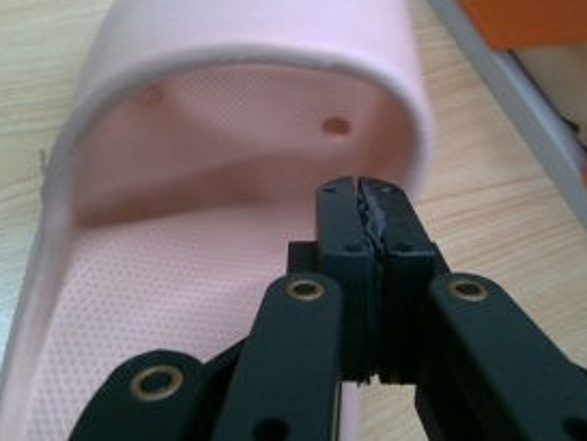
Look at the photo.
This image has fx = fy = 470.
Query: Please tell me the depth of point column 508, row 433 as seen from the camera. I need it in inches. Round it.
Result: About 2 in.
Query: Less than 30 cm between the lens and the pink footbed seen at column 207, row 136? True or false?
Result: True.
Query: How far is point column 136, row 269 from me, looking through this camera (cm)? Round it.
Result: About 14 cm.
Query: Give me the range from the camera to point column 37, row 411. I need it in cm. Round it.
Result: About 11 cm.
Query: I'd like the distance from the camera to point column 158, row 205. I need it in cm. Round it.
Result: About 15 cm.
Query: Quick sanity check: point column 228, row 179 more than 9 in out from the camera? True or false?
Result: False.
